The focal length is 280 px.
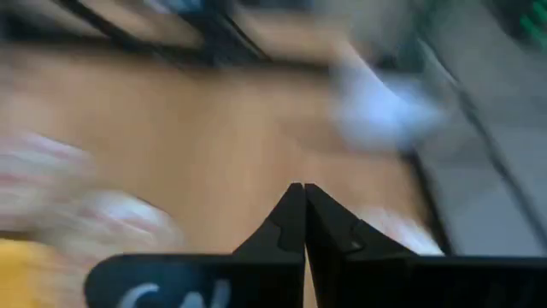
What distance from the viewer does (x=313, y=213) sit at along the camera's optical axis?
0.081 m

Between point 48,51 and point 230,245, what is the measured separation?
0.543 metres

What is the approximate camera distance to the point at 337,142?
0.571 m

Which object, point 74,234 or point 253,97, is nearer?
point 74,234

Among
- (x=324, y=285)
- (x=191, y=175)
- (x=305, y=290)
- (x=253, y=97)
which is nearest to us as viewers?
(x=324, y=285)

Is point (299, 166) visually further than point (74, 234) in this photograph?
Yes

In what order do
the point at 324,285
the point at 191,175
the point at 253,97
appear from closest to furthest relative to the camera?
the point at 324,285
the point at 191,175
the point at 253,97

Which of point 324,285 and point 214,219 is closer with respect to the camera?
point 324,285

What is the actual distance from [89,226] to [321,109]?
1.563 ft

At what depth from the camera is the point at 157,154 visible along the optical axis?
48.0 cm

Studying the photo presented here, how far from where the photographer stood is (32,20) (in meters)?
0.507

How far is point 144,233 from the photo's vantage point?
371 millimetres

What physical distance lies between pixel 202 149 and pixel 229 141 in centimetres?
5.3

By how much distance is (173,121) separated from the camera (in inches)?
21.18

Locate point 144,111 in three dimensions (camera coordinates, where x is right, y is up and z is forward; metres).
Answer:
(-0.251, 0.082, 0.542)

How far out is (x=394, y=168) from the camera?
545mm

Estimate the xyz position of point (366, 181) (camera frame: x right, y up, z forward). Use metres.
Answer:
(0.175, -0.053, 0.513)

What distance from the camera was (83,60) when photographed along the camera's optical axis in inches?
23.14

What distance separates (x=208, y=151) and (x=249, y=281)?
19.02 inches

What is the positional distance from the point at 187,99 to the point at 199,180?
209mm

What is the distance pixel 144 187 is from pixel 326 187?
30.3 centimetres

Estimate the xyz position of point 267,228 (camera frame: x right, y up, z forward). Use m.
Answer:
(-0.001, -0.018, 0.067)

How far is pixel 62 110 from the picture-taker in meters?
0.505
